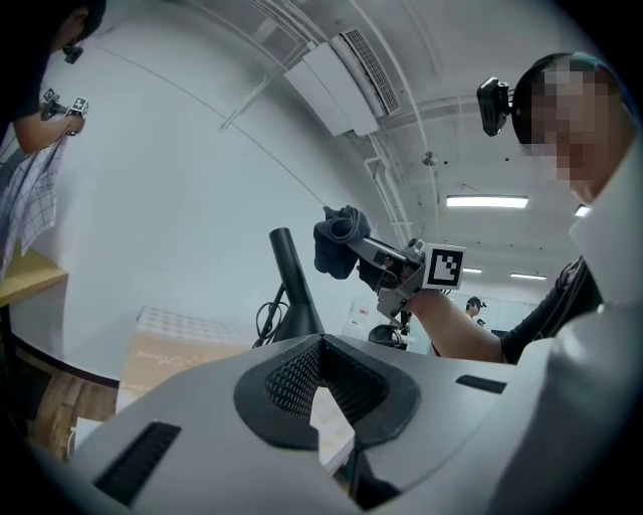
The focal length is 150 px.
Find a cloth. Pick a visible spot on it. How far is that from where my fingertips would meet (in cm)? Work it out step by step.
Where the fingertips would meet: pixel (330, 328), depth: about 11.0 cm
Cloth: pixel (345, 225), depth: about 23.4 cm
Ahead = object depth - fingertip depth = 23.4 - 11.0 = 12.4 cm
Right of the fingertips: about 3.2 cm
Down from the fingertips: about -10.6 cm
Distance = sqrt(ahead^2 + right^2 + down^2) = sqrt(12.4^2 + 3.2^2 + (-10.6)^2) = 16.6 cm
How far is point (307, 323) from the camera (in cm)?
24.9
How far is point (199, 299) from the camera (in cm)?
85.6
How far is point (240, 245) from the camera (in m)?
1.07
